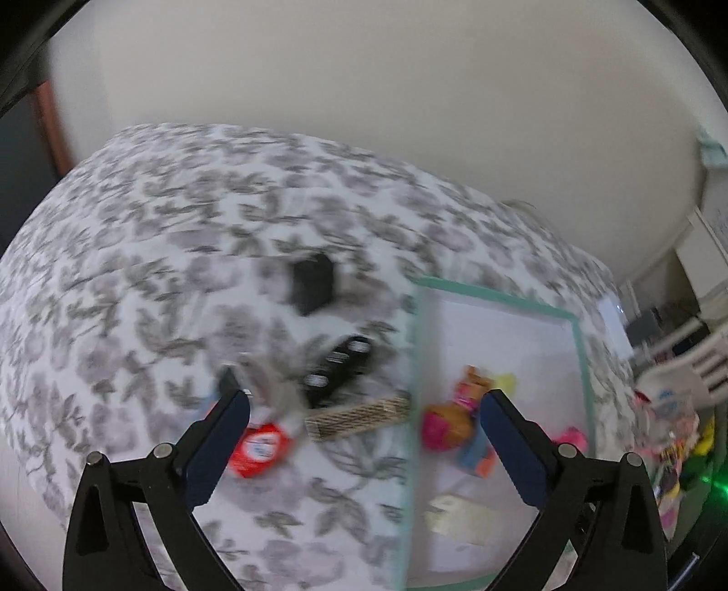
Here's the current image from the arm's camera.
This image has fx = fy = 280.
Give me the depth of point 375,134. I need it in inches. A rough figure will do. The camera is 17 inches from point 375,134.
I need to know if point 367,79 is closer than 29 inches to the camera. Yep
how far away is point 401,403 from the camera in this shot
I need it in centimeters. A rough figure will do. The camera is 22 centimeters from point 401,403.
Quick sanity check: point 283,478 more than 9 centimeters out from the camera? Yep
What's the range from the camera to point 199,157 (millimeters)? The depth is 364 millimeters.
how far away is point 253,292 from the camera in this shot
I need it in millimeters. 263 millimeters.
